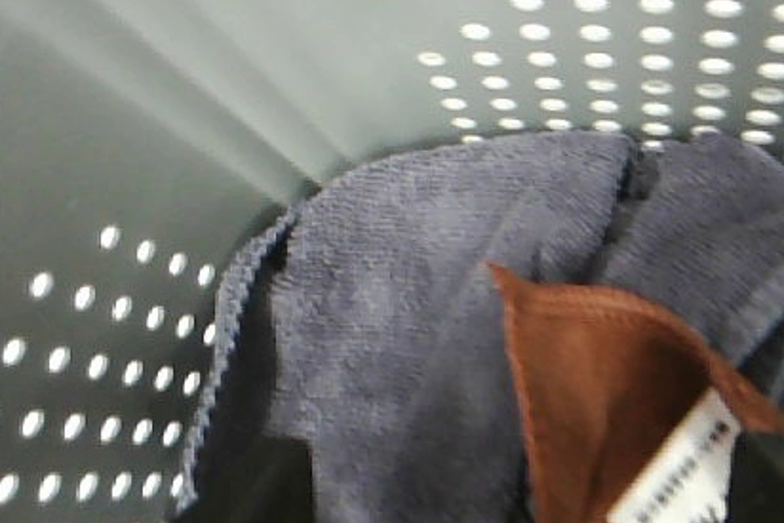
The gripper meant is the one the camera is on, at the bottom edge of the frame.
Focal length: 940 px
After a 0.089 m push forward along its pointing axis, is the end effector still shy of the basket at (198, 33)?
no

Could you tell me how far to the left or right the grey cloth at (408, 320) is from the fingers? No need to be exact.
0.02 m to the left

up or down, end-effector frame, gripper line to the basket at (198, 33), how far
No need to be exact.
0.05 m up

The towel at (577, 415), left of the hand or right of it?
right

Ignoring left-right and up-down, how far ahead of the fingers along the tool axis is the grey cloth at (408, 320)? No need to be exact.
0.07 m

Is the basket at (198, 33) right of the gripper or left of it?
left

